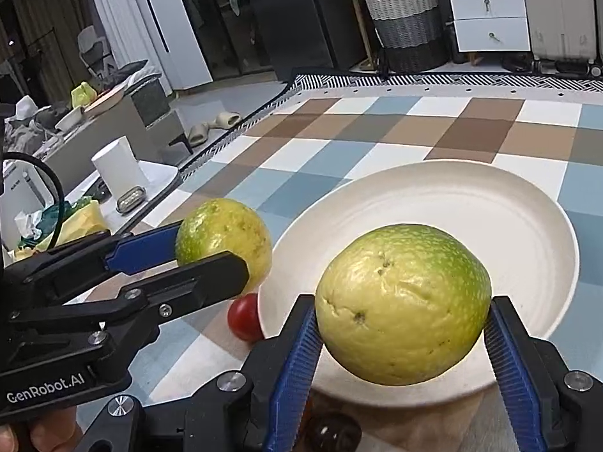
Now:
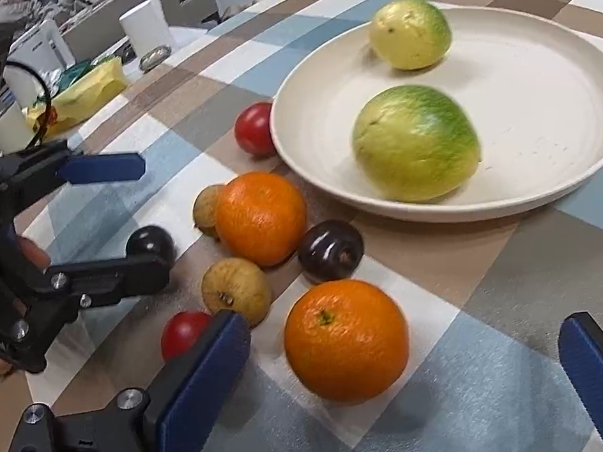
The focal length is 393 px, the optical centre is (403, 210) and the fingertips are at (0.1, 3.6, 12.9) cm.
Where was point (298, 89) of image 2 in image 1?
[281, 269]
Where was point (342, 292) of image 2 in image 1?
out of view
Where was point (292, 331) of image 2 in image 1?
out of view
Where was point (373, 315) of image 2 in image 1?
out of view
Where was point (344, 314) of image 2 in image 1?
out of view
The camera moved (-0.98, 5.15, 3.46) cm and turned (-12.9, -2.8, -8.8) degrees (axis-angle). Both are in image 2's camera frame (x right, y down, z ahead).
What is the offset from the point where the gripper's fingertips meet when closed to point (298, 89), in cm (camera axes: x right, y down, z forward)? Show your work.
Same point in image 1: (281, 269)
Lens distortion: too large to triangulate
Depth by eye ≈ 24.2 cm
Right of the camera ≈ -6.9 cm
Down from the camera ≈ -8.0 cm
From the fingertips = (right, down, depth) − fingertips = (-6.9, -8.0, 24.2) − (0.1, 3.6, 12.9) = (-7.0, -11.6, 11.3) cm
Between the fingers? no
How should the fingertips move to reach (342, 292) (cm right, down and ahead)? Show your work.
Same point in image 1: out of view, so can't triangulate
Depth by eye ≈ 13.0 cm
Right of the camera = (x − centre x) × depth ÷ focal length = (342 − 403) × 13.0 ÷ 393 = -2.0 cm
Down from the camera = (y − centre y) × depth ÷ focal length = (292 − 210) × 13.0 ÷ 393 = 2.7 cm
From the fingertips = (right, down, depth) − fingertips = (-2.0, 2.7, 13.0) − (0.1, 3.6, 12.9) = (-2.1, -0.9, 0.1) cm
Between the fingers? maybe
